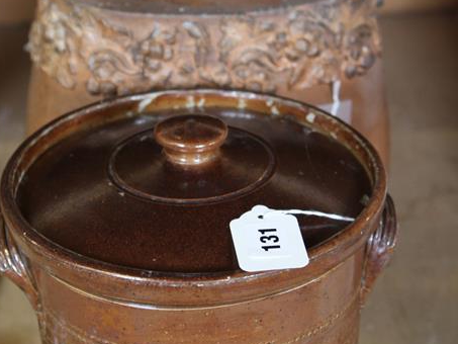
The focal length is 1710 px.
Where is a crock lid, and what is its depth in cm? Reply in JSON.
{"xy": [185, 176], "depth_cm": 107.6}
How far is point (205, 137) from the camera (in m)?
1.071
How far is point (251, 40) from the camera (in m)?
1.288
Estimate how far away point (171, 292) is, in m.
0.996
